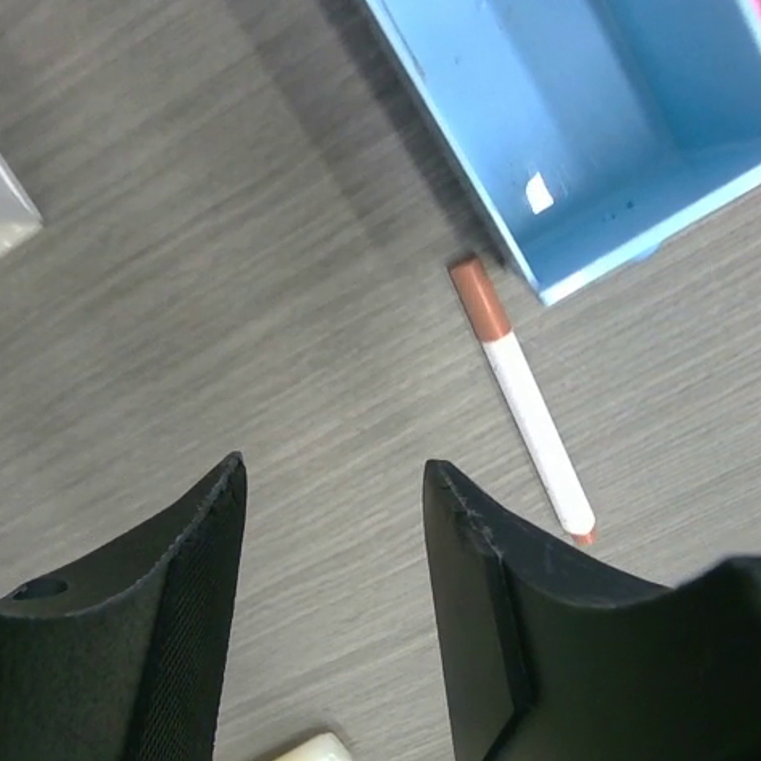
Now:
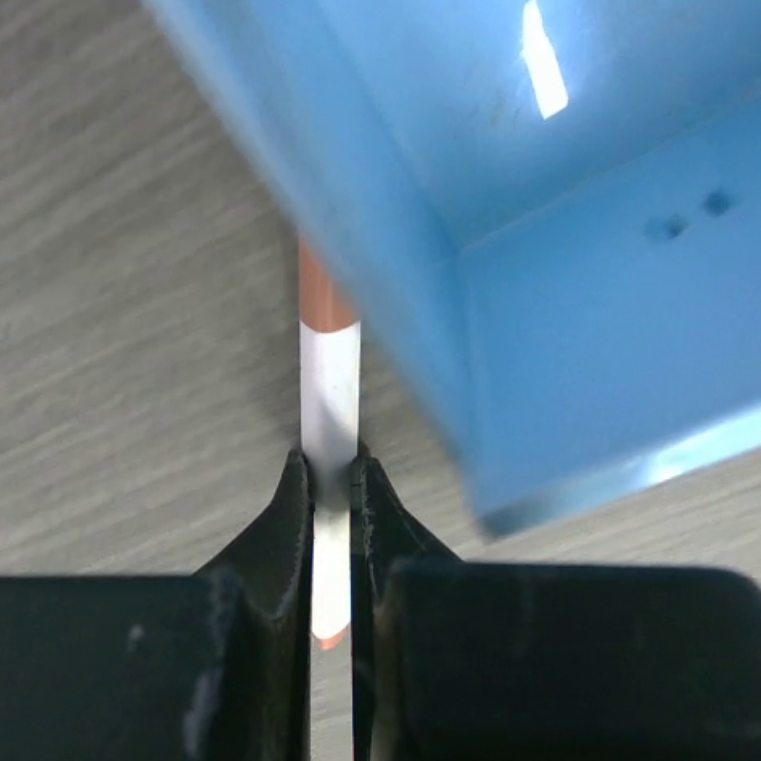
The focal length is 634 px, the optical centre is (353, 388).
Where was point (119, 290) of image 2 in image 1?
[364, 281]
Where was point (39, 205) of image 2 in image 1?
[325, 235]
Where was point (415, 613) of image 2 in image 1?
on the gripper
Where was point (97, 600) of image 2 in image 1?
on the gripper
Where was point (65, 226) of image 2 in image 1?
[338, 245]
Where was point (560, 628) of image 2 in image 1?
on the gripper
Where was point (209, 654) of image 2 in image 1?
on the gripper
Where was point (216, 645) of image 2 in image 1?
on the gripper
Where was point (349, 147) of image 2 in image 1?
[498, 189]
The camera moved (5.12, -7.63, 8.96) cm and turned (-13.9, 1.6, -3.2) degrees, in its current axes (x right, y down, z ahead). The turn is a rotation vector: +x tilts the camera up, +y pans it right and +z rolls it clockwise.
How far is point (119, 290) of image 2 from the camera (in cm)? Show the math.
In image 1: (364, 281)
Lens distortion: small
Without the rotation = (364, 281) rotated by (13.9, -1.6, 3.2) degrees = (357, 113)
Shift in x = 357 - 119 = 238 px
Pixels from centre = 357 - 353 = 4 px
Depth = (focal length * move right - pixels from centre * move ahead) / shift = (634 * 5.12 - 4 * 8.96) / 238 = (3246.08 - 35.84) / 238 = 3210.24 / 238 = 13.5 cm
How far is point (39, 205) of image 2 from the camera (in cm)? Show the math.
In image 1: (325, 235)
Lens distortion: small
Without the rotation = (325, 235) rotated by (13.9, -1.6, 3.2) degrees = (318, 56)
Shift in x = 318 - 39 = 279 px
Pixels from centre = 318 - 353 = -35 px
Depth = (focal length * move right - pixels from centre * move ahead) / shift = (634 * 5.12 - (-35) * 8.96) / 279 = (3246.08 - (-313.6)) / 279 = 3559.68 / 279 = 12.8 cm
